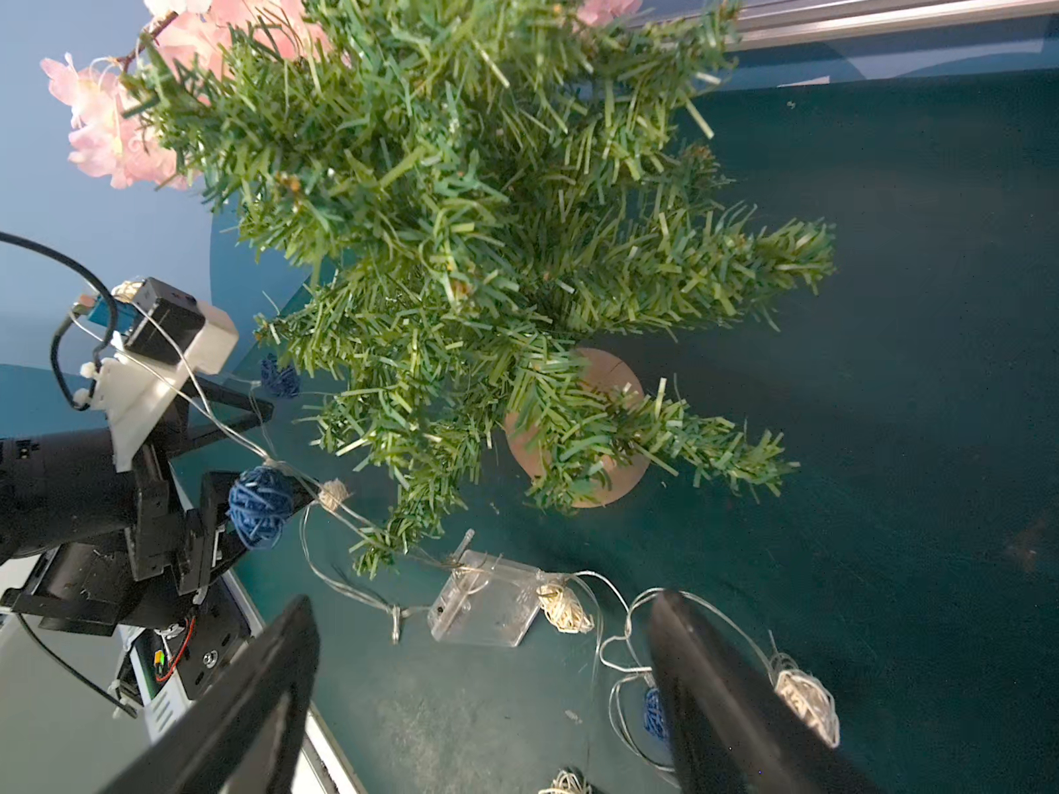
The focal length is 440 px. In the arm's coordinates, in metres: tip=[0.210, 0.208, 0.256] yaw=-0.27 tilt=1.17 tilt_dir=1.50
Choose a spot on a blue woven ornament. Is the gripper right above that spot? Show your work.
Blue woven ornament: at (258, 491)
Where the gripper would land: (653, 715)
Offset right in the picture ~ -0.186 m
Offset up in the picture ~ 0.097 m
Picture right, in the arm's axes = (cos(yaw), sin(yaw)) = (cos(-0.27), sin(-0.27)) = (0.964, -0.267)
Picture up, in the arm's axes = (-sin(yaw), cos(yaw)) = (0.267, 0.964)
Move = offset right * picture right + offset up * picture up = -0.186 * (0.964, -0.267) + 0.097 * (0.267, 0.964) = (-0.153, 0.143) m
New position = tip + move = (0.210, 0.208) + (-0.153, 0.143) = (0.057, 0.351) m
Distance to move = sqrt((-0.153)**2 + 0.143**2) = 0.209 m
Lined up (within 0.02 m)? 0.209 >= 0.02, so no
